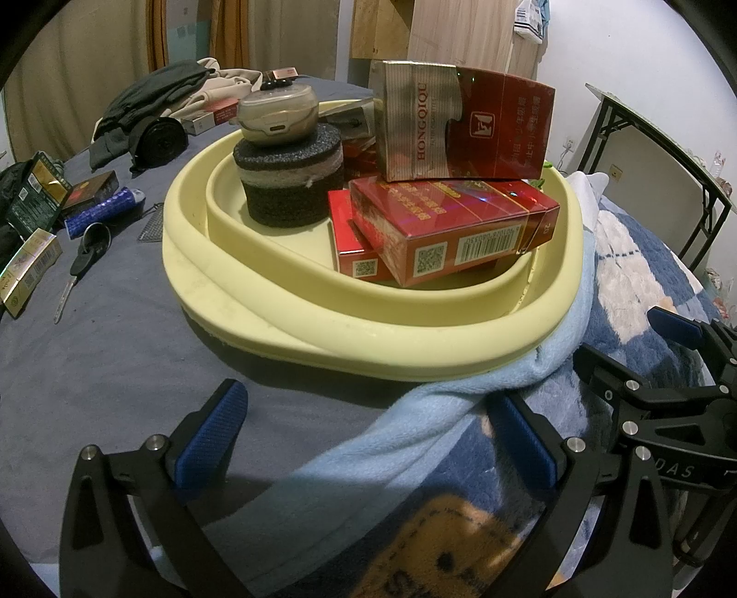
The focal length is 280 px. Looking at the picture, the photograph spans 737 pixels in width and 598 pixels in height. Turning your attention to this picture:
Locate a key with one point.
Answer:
(85, 258)

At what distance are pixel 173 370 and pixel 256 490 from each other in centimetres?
6.7

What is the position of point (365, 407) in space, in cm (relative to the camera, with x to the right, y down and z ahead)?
(0.1, 4.2, 10.9)

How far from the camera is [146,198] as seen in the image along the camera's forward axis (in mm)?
187

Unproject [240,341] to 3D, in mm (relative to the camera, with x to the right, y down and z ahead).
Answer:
(-39, 13, 84)

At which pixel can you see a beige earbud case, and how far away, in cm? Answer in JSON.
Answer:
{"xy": [279, 115], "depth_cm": 11.1}

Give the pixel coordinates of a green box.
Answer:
(37, 198)

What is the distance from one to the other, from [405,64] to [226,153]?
0.143 m

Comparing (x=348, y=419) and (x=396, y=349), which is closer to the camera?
(x=396, y=349)

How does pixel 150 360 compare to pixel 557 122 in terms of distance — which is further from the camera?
pixel 557 122

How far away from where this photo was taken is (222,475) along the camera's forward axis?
0.084 m

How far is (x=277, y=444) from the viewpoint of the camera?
0.097 m

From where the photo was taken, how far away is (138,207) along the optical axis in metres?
0.178

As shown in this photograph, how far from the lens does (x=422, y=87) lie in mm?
78

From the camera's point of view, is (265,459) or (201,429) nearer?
(201,429)

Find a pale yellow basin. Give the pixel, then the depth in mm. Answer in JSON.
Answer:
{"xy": [286, 318], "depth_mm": 81}

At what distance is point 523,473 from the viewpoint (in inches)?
2.70

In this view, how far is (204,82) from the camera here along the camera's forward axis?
0.884 ft

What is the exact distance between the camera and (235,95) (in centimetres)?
30.5

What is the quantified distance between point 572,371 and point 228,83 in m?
0.507

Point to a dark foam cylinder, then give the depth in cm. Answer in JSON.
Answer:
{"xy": [288, 180], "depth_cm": 12.7}

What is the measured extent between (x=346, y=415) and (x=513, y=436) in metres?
0.064

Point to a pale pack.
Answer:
(28, 272)
